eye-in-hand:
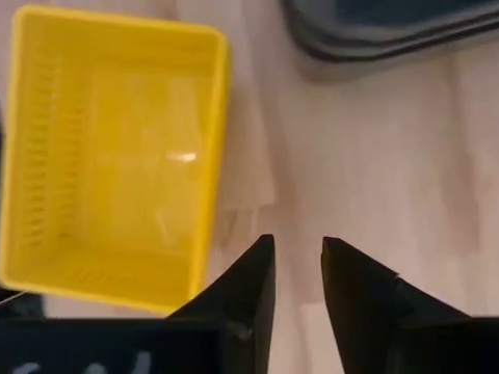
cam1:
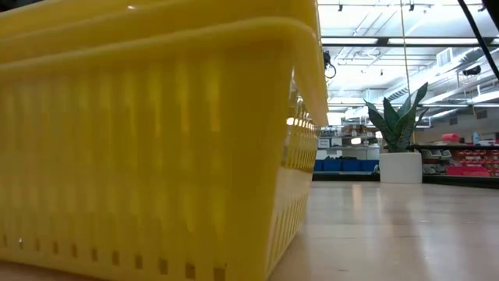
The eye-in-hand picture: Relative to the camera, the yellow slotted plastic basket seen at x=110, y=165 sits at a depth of 0.25 m.
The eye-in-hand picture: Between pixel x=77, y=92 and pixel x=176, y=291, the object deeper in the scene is pixel x=77, y=92.
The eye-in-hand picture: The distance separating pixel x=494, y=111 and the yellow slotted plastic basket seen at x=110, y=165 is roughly 0.27 m.
